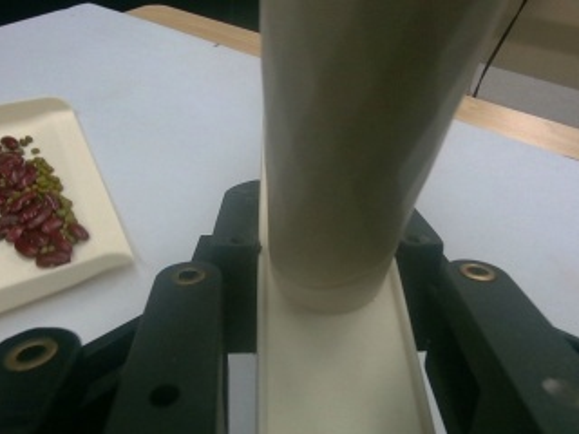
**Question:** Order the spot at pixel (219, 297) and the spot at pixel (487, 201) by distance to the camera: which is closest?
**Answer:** spot at pixel (219, 297)

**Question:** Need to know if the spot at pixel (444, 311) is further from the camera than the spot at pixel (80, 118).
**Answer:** No

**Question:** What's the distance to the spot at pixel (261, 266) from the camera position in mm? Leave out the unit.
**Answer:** 84

